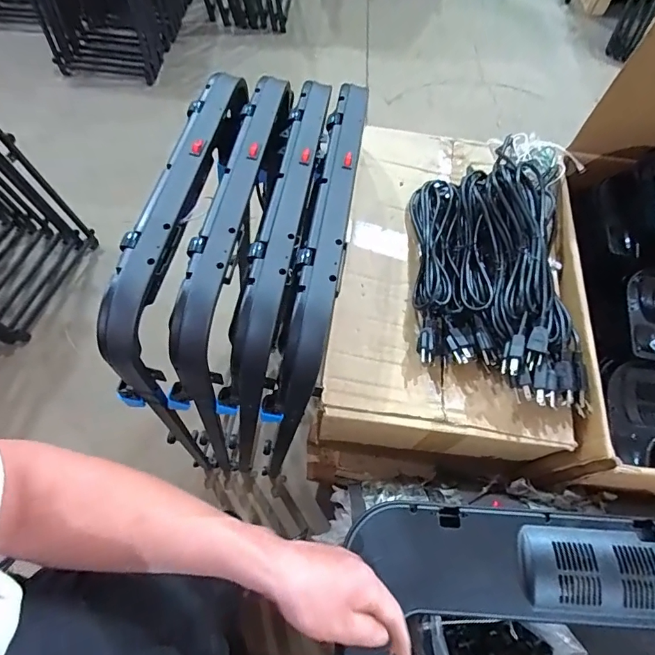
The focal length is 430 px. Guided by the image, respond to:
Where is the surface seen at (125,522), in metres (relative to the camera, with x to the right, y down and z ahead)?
(-0.173, 0.167, 0.366)

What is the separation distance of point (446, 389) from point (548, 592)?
0.254 metres

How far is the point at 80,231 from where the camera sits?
168.6 cm

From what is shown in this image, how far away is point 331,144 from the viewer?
0.562m

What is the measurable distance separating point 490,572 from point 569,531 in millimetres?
109

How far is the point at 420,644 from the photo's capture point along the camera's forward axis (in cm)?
57.2

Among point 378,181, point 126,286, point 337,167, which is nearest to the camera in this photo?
point 126,286

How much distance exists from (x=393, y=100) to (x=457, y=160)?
5.184 ft

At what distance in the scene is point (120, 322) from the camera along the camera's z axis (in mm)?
490

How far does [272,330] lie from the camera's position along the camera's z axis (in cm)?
47.5

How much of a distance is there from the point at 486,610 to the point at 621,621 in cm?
14.8

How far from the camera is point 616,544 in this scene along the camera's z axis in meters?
0.497

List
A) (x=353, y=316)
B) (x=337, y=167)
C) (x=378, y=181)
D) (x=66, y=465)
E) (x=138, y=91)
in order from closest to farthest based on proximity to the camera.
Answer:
(x=66, y=465), (x=337, y=167), (x=353, y=316), (x=378, y=181), (x=138, y=91)

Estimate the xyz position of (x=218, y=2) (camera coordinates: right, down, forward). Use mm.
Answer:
(-549, -1633, 2140)

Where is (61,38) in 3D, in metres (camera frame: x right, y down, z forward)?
(-1.333, -1.448, 2.129)

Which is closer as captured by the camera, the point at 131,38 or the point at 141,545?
the point at 141,545

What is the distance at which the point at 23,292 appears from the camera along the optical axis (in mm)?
1649

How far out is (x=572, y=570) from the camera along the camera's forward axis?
48.0 cm

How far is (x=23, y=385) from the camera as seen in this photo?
4.961 ft

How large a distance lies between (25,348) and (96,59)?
5.082ft

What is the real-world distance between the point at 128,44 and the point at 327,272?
232.8 centimetres

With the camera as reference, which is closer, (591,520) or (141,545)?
(141,545)

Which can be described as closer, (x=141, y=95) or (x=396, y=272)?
(x=396, y=272)
